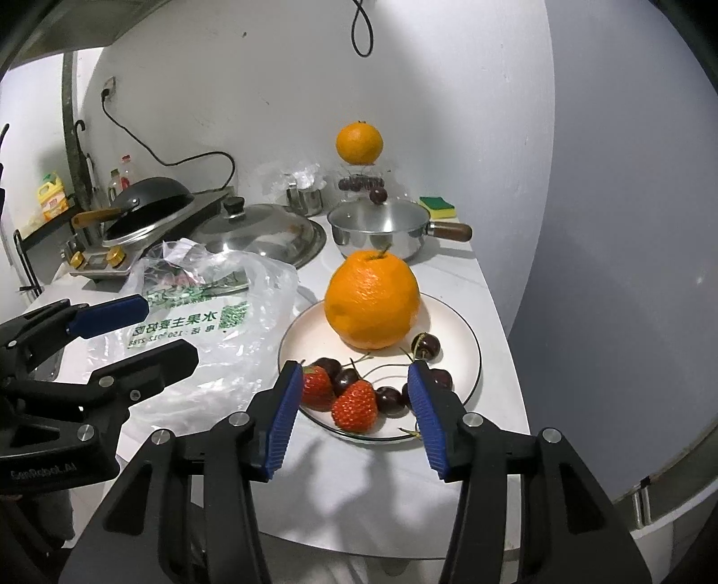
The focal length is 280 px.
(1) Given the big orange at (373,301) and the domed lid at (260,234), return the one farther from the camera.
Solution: domed lid
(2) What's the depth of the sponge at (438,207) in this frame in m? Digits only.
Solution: 0.585
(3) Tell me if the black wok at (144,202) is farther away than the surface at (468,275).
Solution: yes
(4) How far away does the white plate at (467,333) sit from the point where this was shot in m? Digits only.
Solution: 0.252
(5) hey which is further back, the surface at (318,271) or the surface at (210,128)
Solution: surface at (210,128)
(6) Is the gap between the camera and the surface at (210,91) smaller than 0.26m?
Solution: no
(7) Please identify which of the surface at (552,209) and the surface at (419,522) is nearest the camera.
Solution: surface at (419,522)
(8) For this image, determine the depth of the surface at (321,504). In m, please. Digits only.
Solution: 0.159
